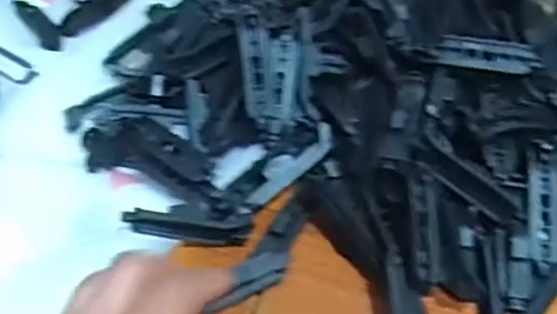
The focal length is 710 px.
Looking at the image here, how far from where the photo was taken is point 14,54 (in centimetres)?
49.5

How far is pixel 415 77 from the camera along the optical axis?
451 mm

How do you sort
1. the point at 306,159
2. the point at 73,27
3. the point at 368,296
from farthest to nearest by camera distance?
the point at 73,27 > the point at 306,159 > the point at 368,296

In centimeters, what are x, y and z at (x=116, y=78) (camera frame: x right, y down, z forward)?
(-11.3, -5.5, 48.8)

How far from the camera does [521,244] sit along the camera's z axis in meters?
0.39

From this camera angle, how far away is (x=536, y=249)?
394 millimetres

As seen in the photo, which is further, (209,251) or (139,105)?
(139,105)

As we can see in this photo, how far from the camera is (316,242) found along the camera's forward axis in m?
0.41

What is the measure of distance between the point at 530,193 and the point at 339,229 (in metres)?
0.11

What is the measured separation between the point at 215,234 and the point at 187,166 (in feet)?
0.15

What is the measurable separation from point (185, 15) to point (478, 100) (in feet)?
0.64

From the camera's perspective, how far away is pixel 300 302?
1.279ft

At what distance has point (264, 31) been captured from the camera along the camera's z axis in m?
0.44

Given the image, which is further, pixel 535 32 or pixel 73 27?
pixel 73 27

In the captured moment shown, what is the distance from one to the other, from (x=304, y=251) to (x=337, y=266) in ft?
0.07

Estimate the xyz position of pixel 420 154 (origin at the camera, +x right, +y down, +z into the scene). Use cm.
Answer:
(8.2, -0.1, 41.9)

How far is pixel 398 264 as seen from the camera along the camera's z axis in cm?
38.4

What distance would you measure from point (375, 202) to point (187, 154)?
116 mm

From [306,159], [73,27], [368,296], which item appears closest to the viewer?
[368,296]

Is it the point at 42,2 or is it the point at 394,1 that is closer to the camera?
the point at 394,1

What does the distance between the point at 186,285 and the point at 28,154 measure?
0.20 meters

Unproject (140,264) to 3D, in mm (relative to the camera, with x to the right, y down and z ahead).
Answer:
(-60, 46, 303)

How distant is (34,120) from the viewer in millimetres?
460
